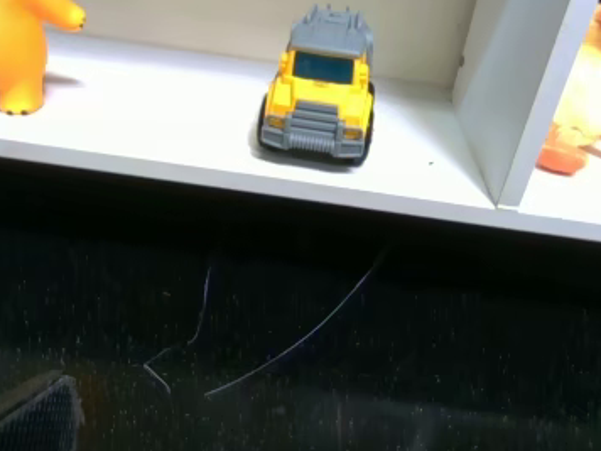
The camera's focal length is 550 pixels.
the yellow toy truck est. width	5.7 cm
